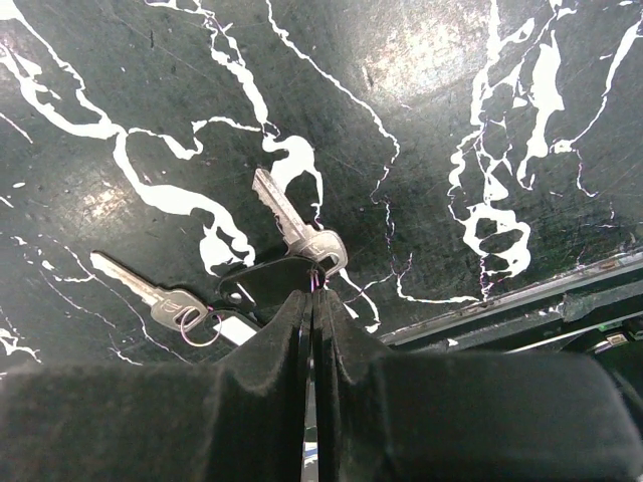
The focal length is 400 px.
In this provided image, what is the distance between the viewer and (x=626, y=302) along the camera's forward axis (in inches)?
7.23

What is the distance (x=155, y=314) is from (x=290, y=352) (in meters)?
0.112

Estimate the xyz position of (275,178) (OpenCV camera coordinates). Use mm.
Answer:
(-17, -24, 142)

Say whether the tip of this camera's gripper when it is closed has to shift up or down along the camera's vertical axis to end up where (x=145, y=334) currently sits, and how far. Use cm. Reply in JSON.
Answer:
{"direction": "down", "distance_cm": 2.6}

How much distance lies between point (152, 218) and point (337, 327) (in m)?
0.089

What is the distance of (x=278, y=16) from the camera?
11.3 cm

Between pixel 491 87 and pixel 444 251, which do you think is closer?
pixel 491 87

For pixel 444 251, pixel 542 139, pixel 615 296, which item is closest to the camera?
pixel 542 139

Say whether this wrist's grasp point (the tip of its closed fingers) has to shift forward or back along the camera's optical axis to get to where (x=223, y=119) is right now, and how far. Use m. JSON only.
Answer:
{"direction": "back", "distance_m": 0.020}

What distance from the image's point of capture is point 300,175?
14.2cm

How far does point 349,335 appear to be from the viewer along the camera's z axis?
0.312ft

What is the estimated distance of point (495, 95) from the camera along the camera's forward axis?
0.423 feet

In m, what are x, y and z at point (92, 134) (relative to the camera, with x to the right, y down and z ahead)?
(-0.076, -0.037, 0.130)

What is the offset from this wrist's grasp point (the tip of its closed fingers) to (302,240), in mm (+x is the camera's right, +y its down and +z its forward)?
(0, -18, 8)

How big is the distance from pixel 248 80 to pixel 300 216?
0.052 meters

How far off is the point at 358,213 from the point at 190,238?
0.218 ft

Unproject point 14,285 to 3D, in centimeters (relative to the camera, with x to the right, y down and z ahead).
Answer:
(-12.9, 1.7, 16.4)

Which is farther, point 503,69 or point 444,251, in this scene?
point 444,251

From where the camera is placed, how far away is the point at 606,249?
0.168 metres

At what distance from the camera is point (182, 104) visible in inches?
4.96

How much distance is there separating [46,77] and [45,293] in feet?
0.306

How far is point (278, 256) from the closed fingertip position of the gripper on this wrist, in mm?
20

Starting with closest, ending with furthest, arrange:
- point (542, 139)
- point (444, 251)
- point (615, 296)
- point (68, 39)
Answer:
point (68, 39)
point (542, 139)
point (444, 251)
point (615, 296)

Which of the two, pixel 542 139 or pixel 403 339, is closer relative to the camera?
pixel 542 139

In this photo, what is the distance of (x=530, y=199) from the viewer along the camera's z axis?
15.2cm

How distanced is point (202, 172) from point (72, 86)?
0.046 meters

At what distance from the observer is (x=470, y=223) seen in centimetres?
15.7
